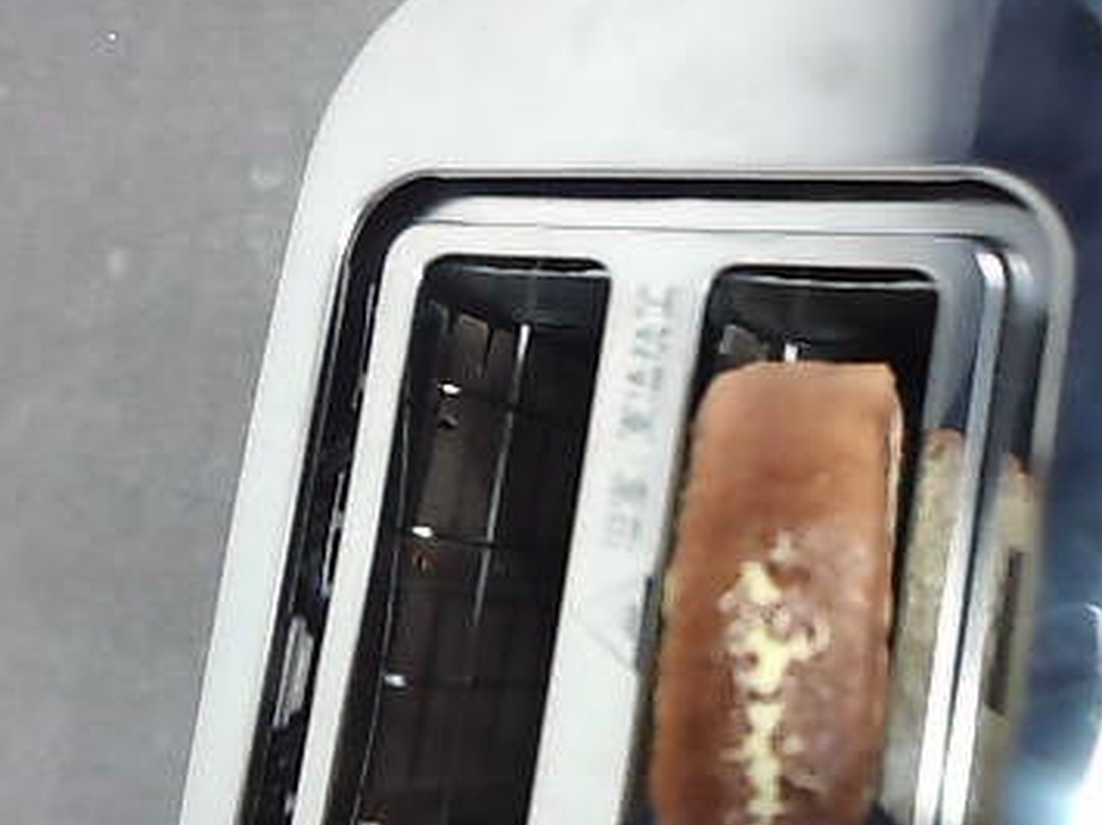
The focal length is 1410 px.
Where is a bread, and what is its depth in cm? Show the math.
Position in the image: (780, 575)
Opposite edges: (653, 808), (860, 822)
Size in pixels = √((860 - 653)² + (822 - 808)²) = 207 px
Physical size ≈ 1.6 cm
Depth = focal length × physical size / size in pixels = 1410 × 1.6 / 207 = 10.9 cm
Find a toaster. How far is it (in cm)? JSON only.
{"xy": [634, 156], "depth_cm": 21.6}
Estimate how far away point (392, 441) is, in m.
0.232
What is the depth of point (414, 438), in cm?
23.6
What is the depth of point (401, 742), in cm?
24.1
